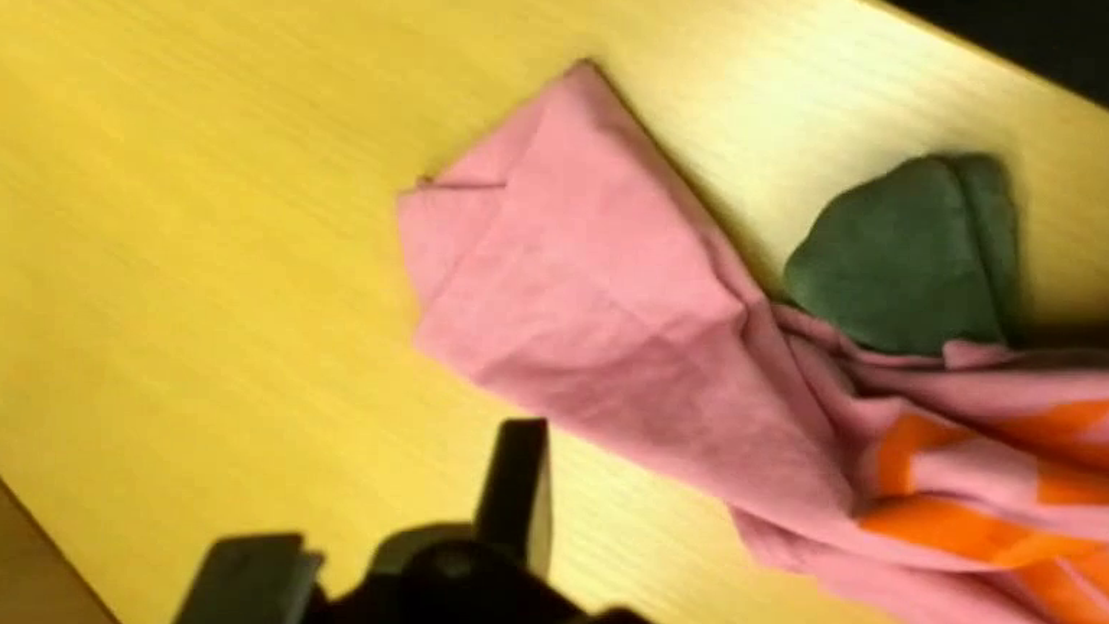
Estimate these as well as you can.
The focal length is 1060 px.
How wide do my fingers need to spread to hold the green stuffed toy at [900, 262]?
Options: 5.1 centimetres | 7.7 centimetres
7.7 centimetres
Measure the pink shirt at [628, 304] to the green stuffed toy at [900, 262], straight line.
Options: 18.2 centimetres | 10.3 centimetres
10.3 centimetres
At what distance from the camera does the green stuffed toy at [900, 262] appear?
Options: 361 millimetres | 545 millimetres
361 millimetres
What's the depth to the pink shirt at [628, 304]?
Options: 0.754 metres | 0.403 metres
0.403 metres
